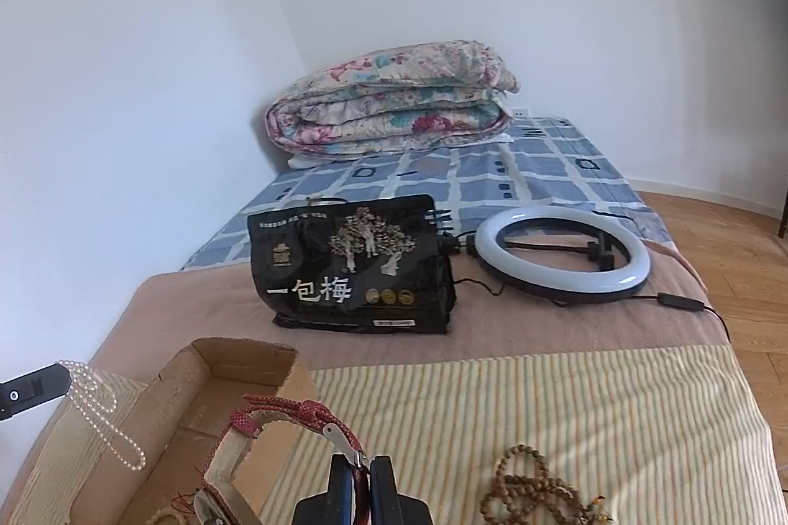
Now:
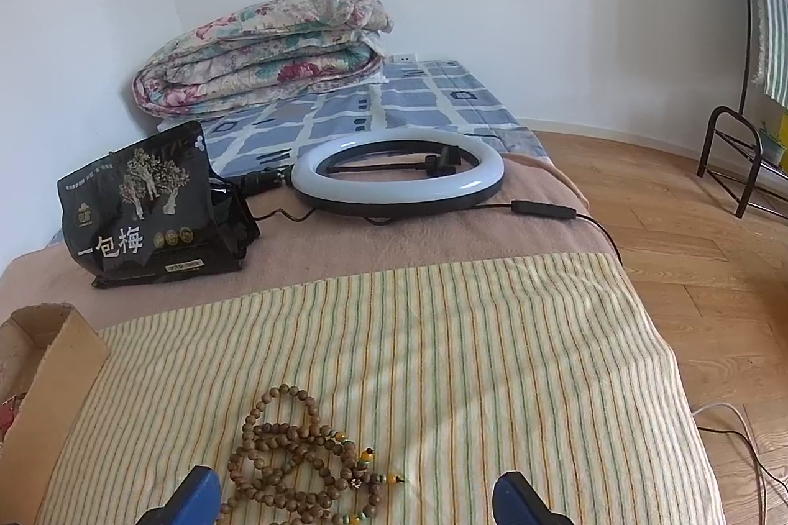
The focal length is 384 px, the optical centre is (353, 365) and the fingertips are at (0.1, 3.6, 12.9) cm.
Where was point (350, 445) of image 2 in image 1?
[577, 493]
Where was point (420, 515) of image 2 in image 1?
out of view
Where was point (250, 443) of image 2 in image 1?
[504, 491]
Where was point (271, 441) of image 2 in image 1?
[521, 490]
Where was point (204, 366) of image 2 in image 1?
[438, 421]
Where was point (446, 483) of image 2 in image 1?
[635, 521]
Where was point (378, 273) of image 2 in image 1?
[572, 353]
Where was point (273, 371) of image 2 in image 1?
[506, 432]
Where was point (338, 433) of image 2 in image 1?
[567, 485]
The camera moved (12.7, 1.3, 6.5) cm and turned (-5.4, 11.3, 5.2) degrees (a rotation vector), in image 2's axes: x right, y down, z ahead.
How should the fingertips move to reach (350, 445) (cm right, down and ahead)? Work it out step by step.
Match in image 1: (577, 493)
Lens distortion: too large to triangulate
Depth ≈ 21.5 cm
Right of the camera = (x - centre x) × depth / focal length = (350 - 353) × 21.5 / 384 = -0.2 cm
Down from the camera = (y - centre y) × depth / focal length = (445 - 365) × 21.5 / 384 = 4.5 cm
From the fingertips = (right, down, depth) - fingertips = (-0.2, 4.5, 21.5) - (0.1, 3.6, 12.9) = (-0.3, 0.9, 8.6) cm
Between the fingers? no
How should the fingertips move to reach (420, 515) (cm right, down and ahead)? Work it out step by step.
Match in image 1: out of view, so can't triangulate
Depth ≈ 19.3 cm
Right of the camera ≈ 3.6 cm
Down from the camera ≈ 8.1 cm
From the fingertips = (right, down, depth) - fingertips = (3.6, 8.1, 19.3) - (0.1, 3.6, 12.9) = (3.5, 4.5, 6.4) cm
Between the fingers? no
